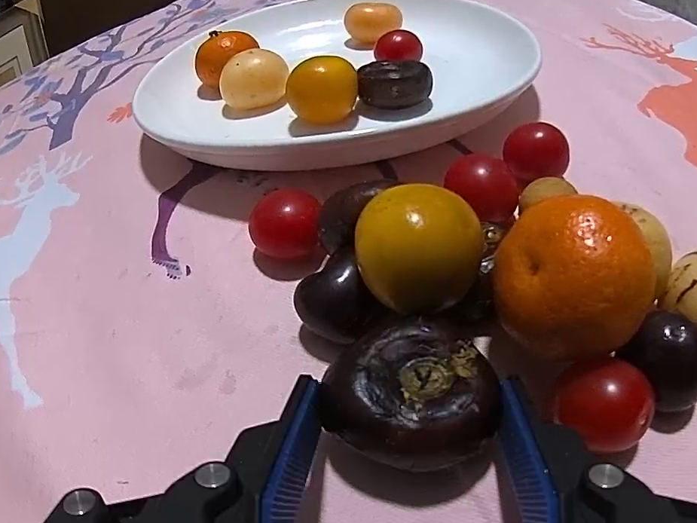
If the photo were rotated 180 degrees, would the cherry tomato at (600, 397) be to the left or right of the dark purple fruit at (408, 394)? Left.
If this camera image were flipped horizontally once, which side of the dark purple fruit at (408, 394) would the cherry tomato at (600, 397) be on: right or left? Left.
